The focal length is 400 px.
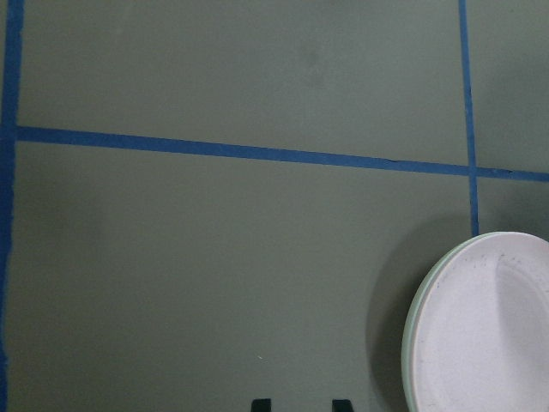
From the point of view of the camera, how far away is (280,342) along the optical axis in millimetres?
317

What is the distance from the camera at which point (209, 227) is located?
0.305m

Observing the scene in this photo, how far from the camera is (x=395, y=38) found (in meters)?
0.381

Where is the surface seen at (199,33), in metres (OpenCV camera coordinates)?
(-0.059, -0.138, 0.314)

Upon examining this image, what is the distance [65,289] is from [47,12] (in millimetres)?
192

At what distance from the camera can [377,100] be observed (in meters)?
0.367

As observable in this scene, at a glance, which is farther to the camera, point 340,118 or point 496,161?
point 496,161

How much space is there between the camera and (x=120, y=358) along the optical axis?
276mm

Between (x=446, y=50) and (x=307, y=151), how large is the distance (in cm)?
19.4

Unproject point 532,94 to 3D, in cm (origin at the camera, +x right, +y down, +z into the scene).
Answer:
(28.6, -12.6, 44.1)

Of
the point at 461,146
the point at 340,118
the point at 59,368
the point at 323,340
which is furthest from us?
the point at 461,146

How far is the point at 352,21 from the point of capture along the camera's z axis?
1.199 feet

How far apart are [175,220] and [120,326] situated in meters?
0.083

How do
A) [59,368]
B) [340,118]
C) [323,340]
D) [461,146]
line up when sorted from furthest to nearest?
[461,146] > [340,118] > [323,340] > [59,368]

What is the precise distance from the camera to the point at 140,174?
11.41 inches

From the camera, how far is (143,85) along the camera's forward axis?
0.296 metres

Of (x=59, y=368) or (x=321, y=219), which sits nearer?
(x=59, y=368)

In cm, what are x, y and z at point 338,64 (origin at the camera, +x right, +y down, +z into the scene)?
(5.7, -12.8, 35.6)

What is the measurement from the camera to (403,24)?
38.6cm

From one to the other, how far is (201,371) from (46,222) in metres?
0.150

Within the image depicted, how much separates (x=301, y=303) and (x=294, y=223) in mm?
65

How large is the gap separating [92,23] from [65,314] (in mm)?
205

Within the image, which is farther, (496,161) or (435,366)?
(496,161)
